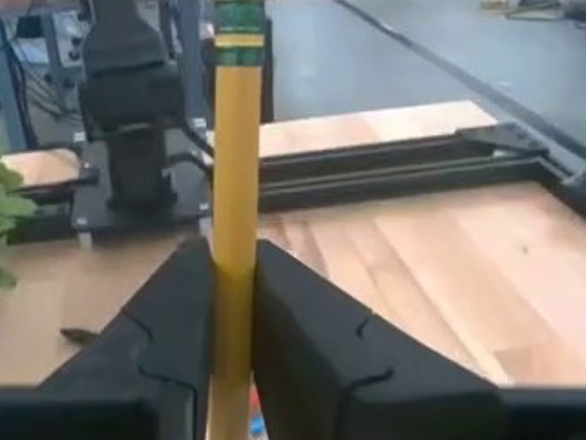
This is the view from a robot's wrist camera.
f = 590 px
> From the yellow pencil at (230,123), how far is the point at (515,192)?
[A] 18.6 cm
[B] 11.1 cm
[C] 31.1 cm
[D] 52.2 cm
[D] 52.2 cm
> From the point at (336,256), how far is the point at (179,269)?
[A] 19.6 cm
[B] 41.4 cm
[C] 9.3 cm
[B] 41.4 cm
> From the point at (265,223), how far is the point at (134,48)?
[A] 33.6 cm
[B] 19.1 cm
[B] 19.1 cm
> From the point at (497,165), how far is the point at (495,86)?
[A] 953.1 cm
[B] 621.9 cm
[C] 405.8 cm
[D] 264.8 cm
[D] 264.8 cm
> Which one's nearer, the point at (134,48) or the yellow pencil at (230,123)?
[A] the point at (134,48)
[B] the yellow pencil at (230,123)
[B] the yellow pencil at (230,123)
> When you look at this photo, can you tell me which of the two, the point at (497,165) or the point at (179,269), is positioned farther away from the camera that took it?
[A] the point at (179,269)
[B] the point at (497,165)
[B] the point at (497,165)
